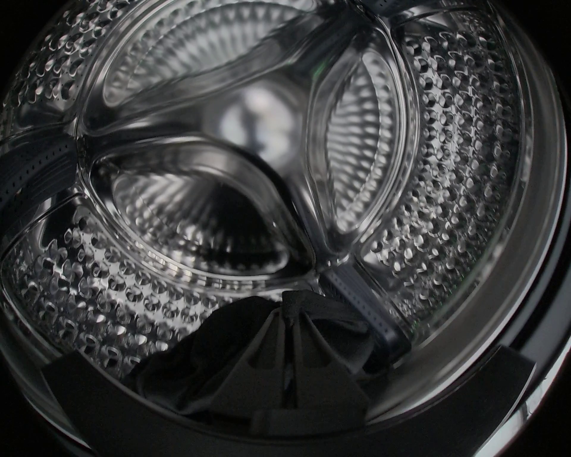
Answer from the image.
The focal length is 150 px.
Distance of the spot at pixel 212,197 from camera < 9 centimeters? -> No
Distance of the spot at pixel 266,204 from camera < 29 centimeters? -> Yes
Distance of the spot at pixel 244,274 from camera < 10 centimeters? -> No
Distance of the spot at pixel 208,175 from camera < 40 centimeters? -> Yes
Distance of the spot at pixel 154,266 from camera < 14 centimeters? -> No
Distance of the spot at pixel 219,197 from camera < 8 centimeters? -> No
